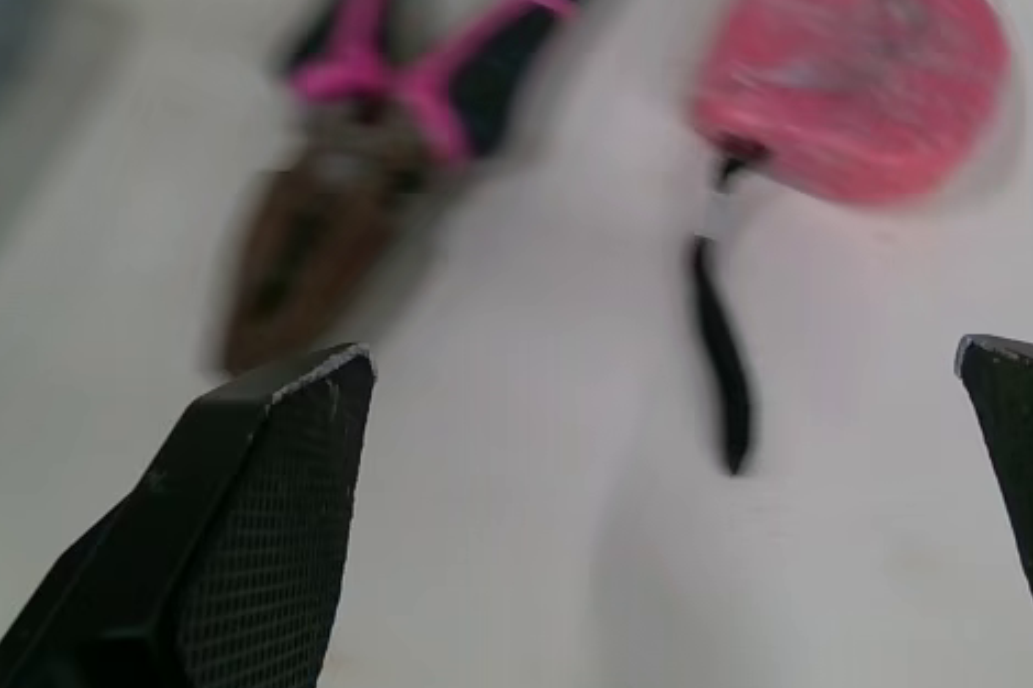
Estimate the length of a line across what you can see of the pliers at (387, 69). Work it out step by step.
Actual size ≈ 4.6 cm
Edge pixels: (307, 26), (504, 133)
Size in pixels = √((504 − 307)² + (133 − 26)²) = 224 px
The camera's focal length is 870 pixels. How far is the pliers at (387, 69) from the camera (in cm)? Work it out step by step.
Depth = focal length × actual size / size in pixels = 870 × 4.6 / 224 = 17.9 cm
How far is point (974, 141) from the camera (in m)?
0.17
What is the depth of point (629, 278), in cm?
16.8
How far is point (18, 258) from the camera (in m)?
0.17
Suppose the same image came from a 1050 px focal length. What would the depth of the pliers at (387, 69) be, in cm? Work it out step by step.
Depth = focal length × actual size / size in pixels = 1050 × 4.6 / 224 = 21.6 cm
